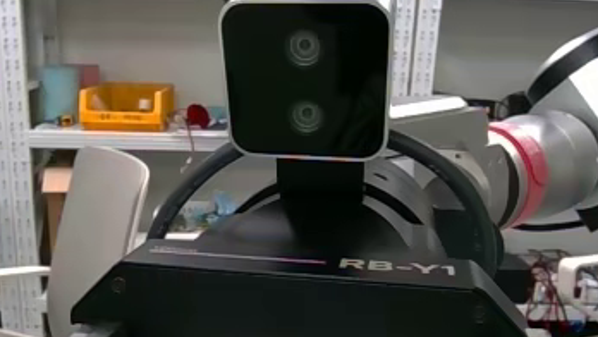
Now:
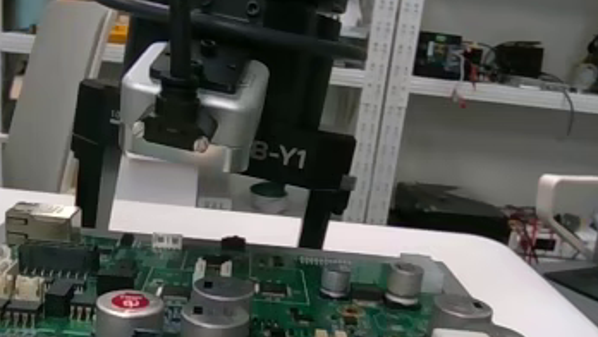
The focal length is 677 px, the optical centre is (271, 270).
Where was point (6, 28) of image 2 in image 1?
[33, 124]
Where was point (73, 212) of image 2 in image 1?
out of view
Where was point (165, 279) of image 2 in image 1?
out of view
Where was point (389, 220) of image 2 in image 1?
hidden
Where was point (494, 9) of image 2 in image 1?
[503, 62]
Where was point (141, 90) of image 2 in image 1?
out of view
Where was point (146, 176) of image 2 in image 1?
hidden
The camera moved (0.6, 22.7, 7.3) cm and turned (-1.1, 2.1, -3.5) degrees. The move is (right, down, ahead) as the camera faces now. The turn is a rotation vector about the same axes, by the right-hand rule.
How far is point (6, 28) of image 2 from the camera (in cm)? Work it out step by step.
In image 1: (33, 124)
Lens distortion: small
Corrected for the turn = (33, 124) rotated by (1.1, -2.1, 3.5) degrees = (14, 93)
Shift in y = 93 - 28 = 65 px
Pixels from centre = 93 - 270 = -177 px
Depth = (focal length * move down - pixels from centre * move ahead) / shift = (677 * 22.7 - (-177) * 7.3) / 65 = (15367.9 - (-1292.1)) / 65 = 16660 / 65 = 256.3 cm
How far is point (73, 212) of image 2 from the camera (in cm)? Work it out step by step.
In image 1: out of view, so can't triangulate
Depth ~ 28.1 cm
